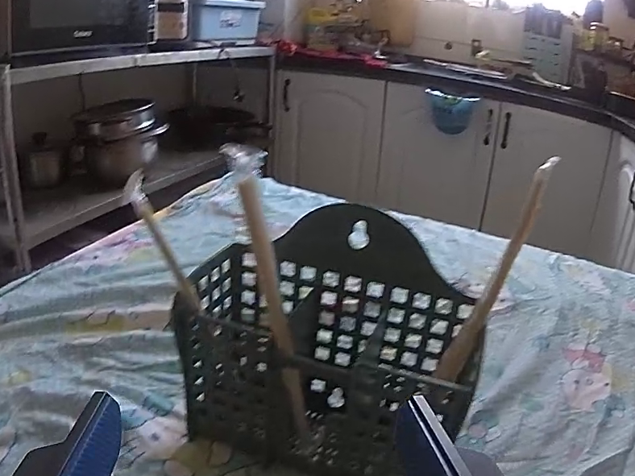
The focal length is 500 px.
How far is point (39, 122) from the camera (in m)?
1.328
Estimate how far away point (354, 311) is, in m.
0.321
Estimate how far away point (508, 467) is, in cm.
30.5
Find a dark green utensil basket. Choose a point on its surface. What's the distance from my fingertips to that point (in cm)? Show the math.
Where the fingertips would meet: pixel (263, 416), depth ≈ 12.9 cm
Dark green utensil basket: pixel (372, 312), depth ≈ 31.7 cm
Ahead = object depth − fingertip depth = 31.7 − 12.9 = 18.8 cm
Right of the fingertips ≈ 7.3 cm
Down from the fingertips ≈ -1.5 cm
Straight-line distance = √(ahead² + right² + down²) = √(18.8² + 7.3² + (-1.5)²) = 20.2 cm
